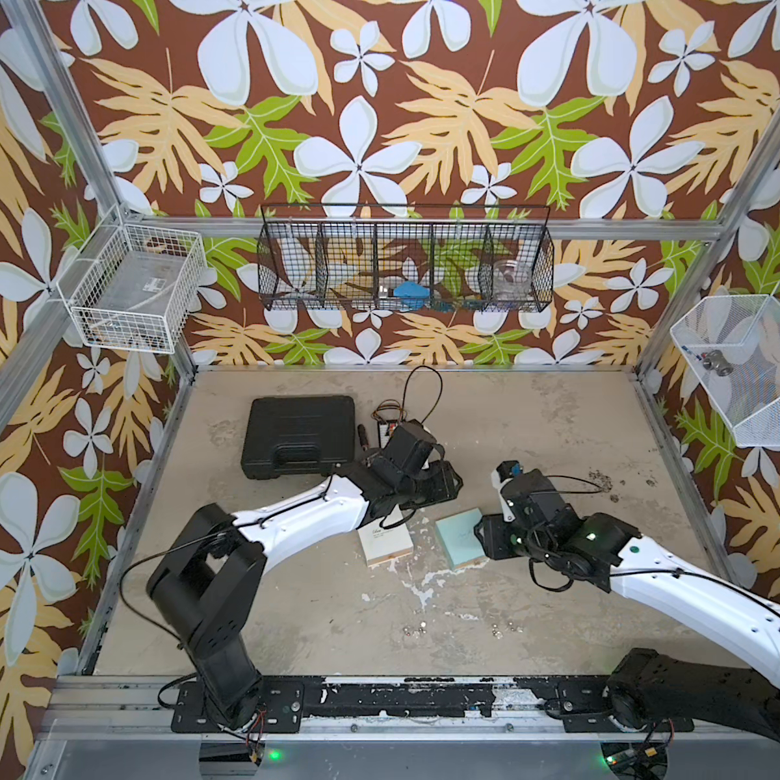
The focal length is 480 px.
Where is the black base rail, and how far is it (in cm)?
(582, 702), 76.0 cm
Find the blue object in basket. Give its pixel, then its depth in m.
(413, 294), 0.965 m
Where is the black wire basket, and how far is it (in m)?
(331, 258), 1.007 m
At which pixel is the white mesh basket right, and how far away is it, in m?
(777, 374), 0.833 m
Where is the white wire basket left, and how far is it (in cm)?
(131, 286), 86.1 cm
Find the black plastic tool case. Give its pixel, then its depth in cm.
(285, 434), 103.5 cm
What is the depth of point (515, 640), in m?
0.83
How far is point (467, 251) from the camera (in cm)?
98.0
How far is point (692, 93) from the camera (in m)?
0.79
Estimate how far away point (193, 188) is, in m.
0.90
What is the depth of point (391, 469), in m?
0.68
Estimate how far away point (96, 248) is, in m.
0.86
